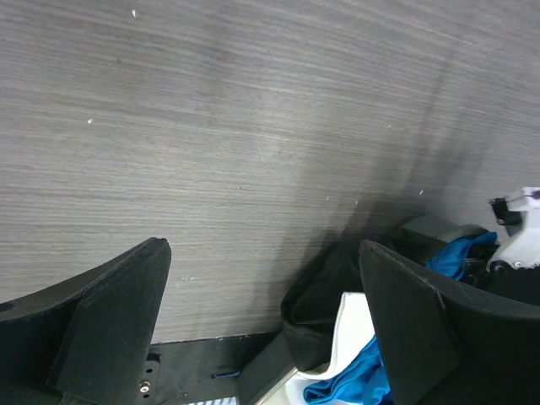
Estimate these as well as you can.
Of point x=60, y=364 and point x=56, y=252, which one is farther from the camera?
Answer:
point x=56, y=252
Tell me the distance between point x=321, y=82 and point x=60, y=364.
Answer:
24.2 centimetres
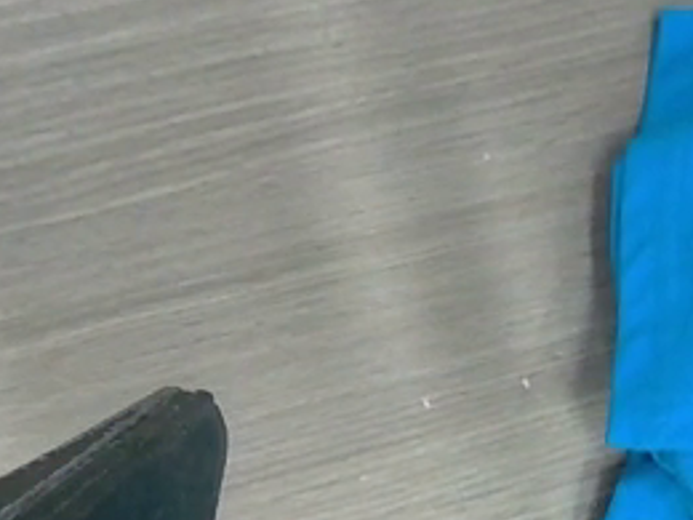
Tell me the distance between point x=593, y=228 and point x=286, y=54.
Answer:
11.7 centimetres
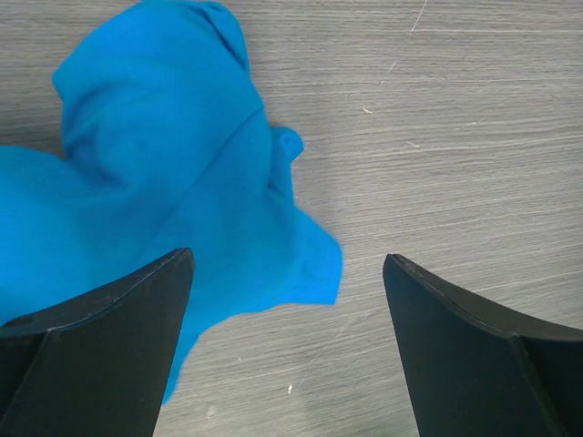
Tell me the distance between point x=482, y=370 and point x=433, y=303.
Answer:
2.6 centimetres
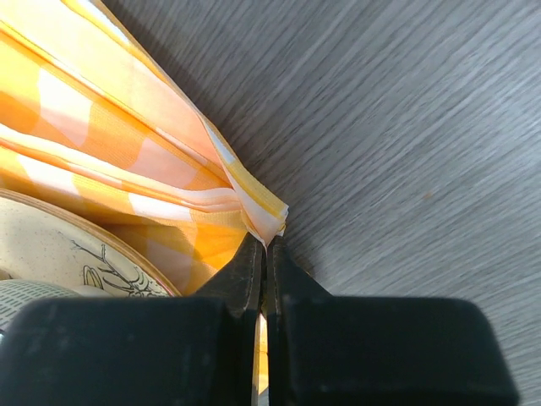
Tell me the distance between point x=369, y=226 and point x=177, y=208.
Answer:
8.2 centimetres
